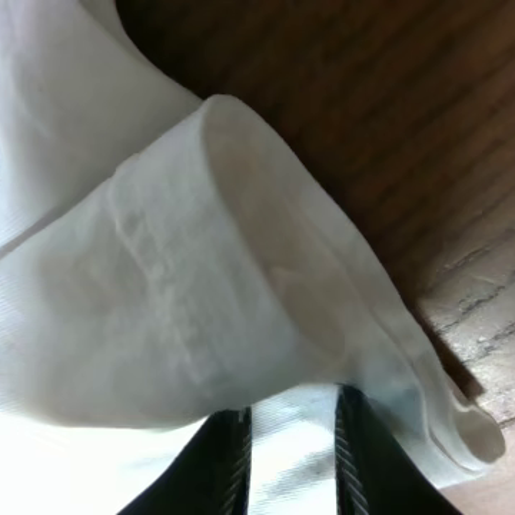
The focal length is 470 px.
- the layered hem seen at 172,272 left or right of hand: Left
